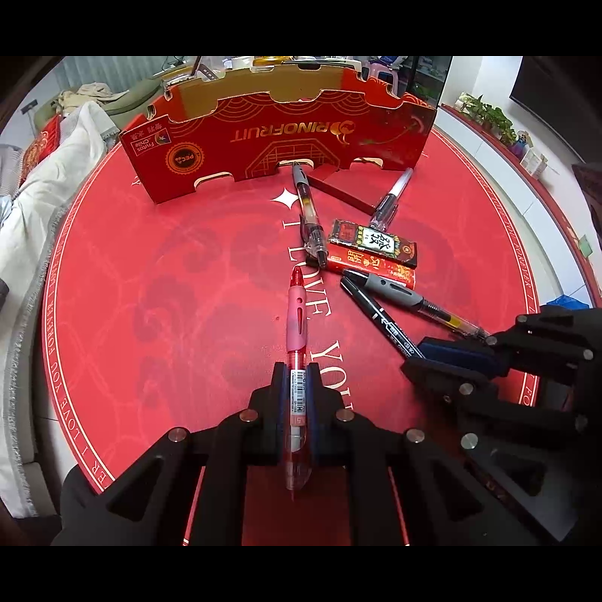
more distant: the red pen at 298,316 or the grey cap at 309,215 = the grey cap
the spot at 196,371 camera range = 125 mm
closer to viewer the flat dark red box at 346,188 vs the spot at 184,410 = the spot at 184,410
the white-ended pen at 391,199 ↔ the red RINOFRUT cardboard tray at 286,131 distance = 107 mm
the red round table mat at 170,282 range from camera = 148 mm
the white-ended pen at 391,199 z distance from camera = 170 mm
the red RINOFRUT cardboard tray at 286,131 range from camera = 148 mm
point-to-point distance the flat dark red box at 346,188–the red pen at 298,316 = 122 mm
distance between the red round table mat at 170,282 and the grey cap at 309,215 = 111 mm
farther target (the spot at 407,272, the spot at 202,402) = the spot at 407,272
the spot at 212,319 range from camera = 138 mm
